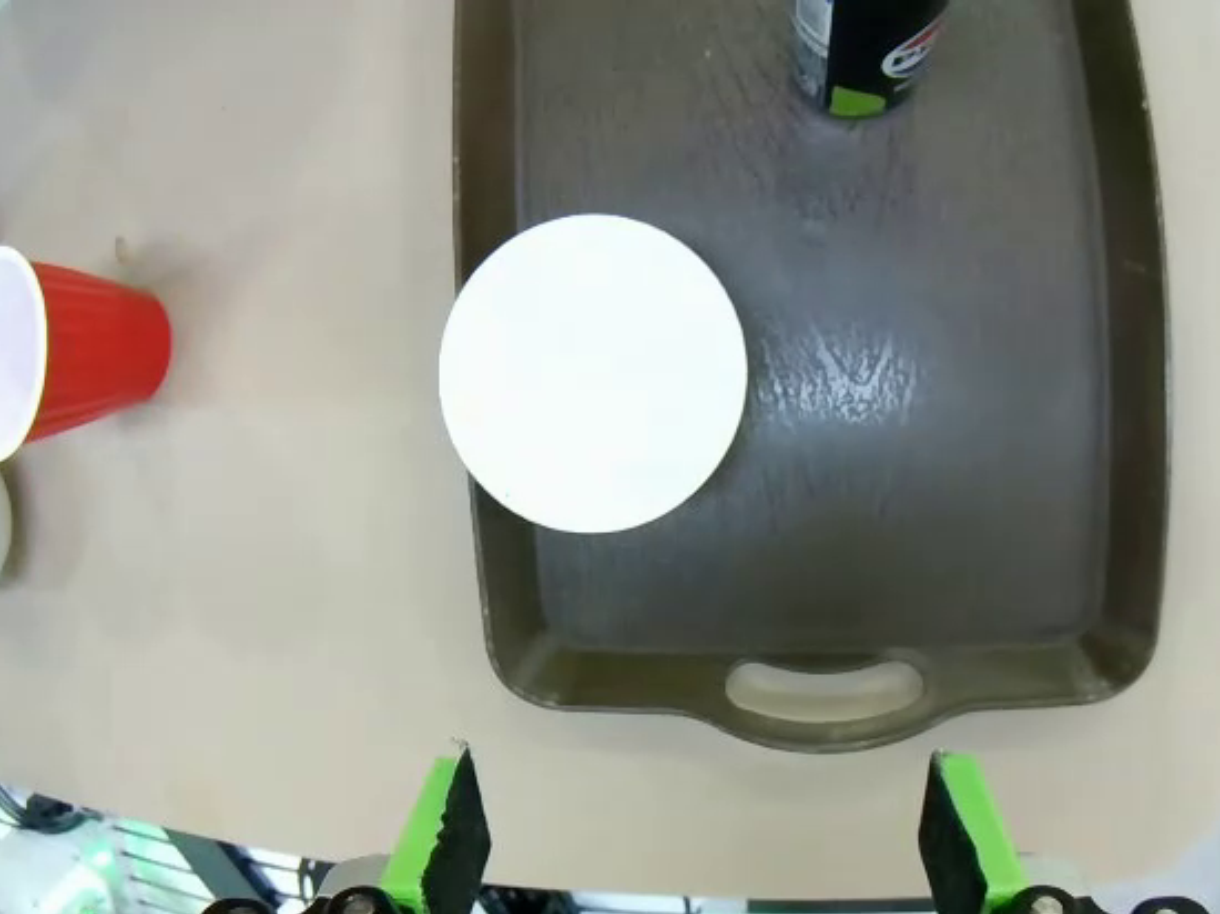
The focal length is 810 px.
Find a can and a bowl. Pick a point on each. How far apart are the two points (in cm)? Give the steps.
Can: pixel (861, 49), depth ≈ 22.8 cm
Bowl: pixel (597, 373), depth ≈ 27.8 cm
Difference in the image plane ≈ 13.7 cm
Depth difference = 27.8 - 22.8 = 5.0 cm
Distance = √(difference in the image plane² + depth difference²) = √(13.7² + 5.0²) = 14.6 cm
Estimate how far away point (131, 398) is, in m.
0.339
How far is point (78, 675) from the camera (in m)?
0.409
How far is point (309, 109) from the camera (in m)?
0.320
